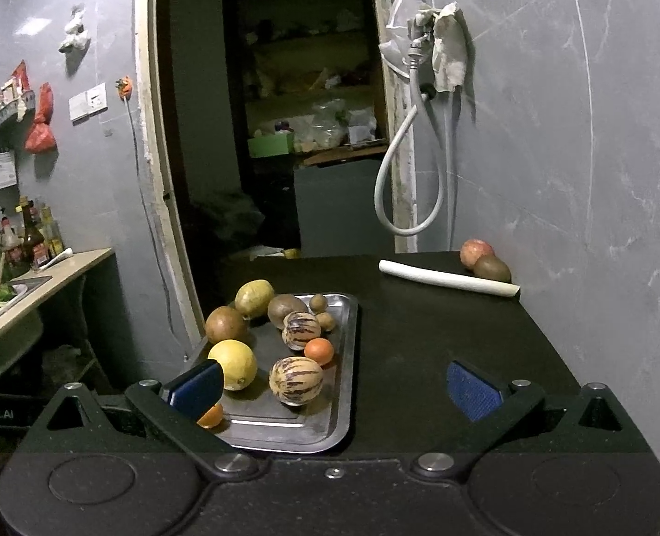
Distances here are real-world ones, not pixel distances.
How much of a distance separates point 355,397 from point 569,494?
1.075 ft

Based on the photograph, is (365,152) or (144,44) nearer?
(144,44)

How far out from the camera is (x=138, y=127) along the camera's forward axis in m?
0.898

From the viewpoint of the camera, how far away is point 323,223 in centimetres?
136.4

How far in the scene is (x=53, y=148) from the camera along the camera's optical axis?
2.994 feet

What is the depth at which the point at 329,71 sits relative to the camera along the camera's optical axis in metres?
1.964

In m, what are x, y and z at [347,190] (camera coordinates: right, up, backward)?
(0.065, 0.298, -1.310)

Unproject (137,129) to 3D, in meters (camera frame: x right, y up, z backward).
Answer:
(-0.594, 0.429, -0.900)

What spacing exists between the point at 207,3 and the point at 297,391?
2.463 m

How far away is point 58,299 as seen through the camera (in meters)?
0.970

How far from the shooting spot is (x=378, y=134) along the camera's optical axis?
6.586 feet

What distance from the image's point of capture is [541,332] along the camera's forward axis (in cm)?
40.8

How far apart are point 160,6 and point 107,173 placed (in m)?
0.594

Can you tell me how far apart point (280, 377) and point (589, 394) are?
0.956 feet

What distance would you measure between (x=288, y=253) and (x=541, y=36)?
1.684m

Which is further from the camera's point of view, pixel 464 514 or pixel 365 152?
pixel 365 152

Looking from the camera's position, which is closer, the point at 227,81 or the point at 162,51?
the point at 162,51

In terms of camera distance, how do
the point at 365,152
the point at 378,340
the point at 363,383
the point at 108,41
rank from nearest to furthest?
the point at 363,383 < the point at 378,340 < the point at 108,41 < the point at 365,152

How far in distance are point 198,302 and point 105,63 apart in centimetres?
90.6

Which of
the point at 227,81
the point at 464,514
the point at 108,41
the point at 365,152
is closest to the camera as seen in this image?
the point at 464,514

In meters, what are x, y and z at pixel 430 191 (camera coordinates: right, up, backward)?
(0.273, 0.209, -0.910)

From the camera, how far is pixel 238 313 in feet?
1.486

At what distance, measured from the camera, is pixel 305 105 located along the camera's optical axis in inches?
81.04
